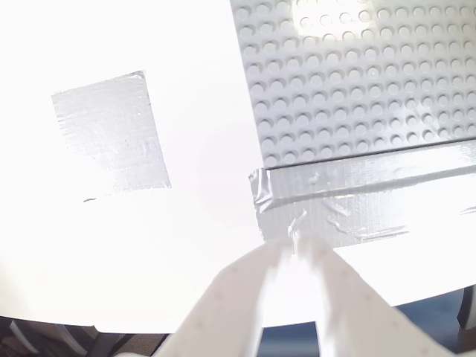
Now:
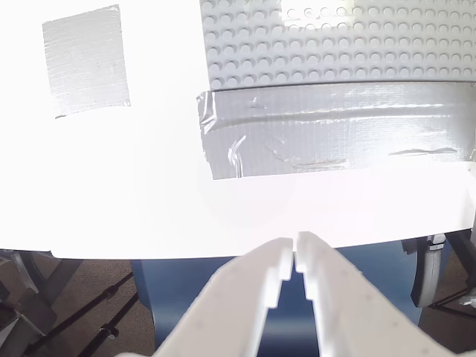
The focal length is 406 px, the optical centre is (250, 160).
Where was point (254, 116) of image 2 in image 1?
[315, 192]
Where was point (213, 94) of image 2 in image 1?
[268, 172]
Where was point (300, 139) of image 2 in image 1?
[365, 210]
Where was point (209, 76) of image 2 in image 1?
[262, 152]
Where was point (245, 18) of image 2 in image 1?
[299, 84]
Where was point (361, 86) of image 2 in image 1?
[429, 150]
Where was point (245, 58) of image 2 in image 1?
[302, 130]
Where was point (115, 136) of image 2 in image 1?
[157, 219]
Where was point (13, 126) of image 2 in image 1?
[36, 208]
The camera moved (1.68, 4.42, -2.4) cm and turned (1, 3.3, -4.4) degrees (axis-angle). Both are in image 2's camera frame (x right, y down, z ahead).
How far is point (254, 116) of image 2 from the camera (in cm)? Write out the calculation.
Match in image 1: (315, 192)
Lens distortion: small
Without the rotation = (315, 192) rotated by (-1, -3.3, 4.4) degrees = (288, 203)
Disparity in y = 203 - 116 = 87 px
Pixels from centre = 203 - 160 = 43 px
Depth = (focal length * move down - pixels from centre * move ahead) / disparity = (406 * 4.42 - 43 * (-2.4)) / 87 = (1794.52 - (-103.2)) / 87 = 1897.72 / 87 = 21.8 cm
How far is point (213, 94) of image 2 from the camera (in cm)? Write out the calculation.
Match in image 1: (268, 172)
Lens distortion: small
Without the rotation = (268, 172) rotated by (-1, -3.3, 4.4) degrees = (243, 180)
Disparity in y = 180 - 94 = 86 px
Pixels from centre = 180 - 160 = 20 px
Depth = (focal length * move down - pixels from centre * move ahead) / disparity = (406 * 4.42 - 20 * (-2.4)) / 86 = (1794.52 - (-48)) / 86 = 1842.52 / 86 = 21.4 cm
